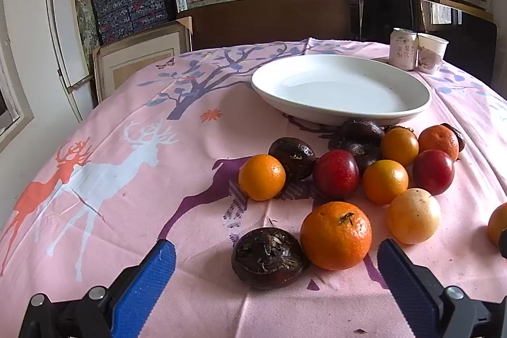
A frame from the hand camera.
Question: Can you estimate how wide the small orange fruit at pixel x=262, y=176 actually is?
Answer: 3.5 cm or so.

Question: I need the width of the dark fruit at pixel x=267, y=259.
Answer: About 4.3 cm, judging by the image.

Question: What's the 3D distance the dark fruit at pixel x=267, y=259 to the small orange fruit at pixel x=262, y=176?
Answer: 7.1 cm or so.

Question: what is distance of the small orange fruit at pixel x=262, y=176 to the camera
Answer: 18.8 cm or so.

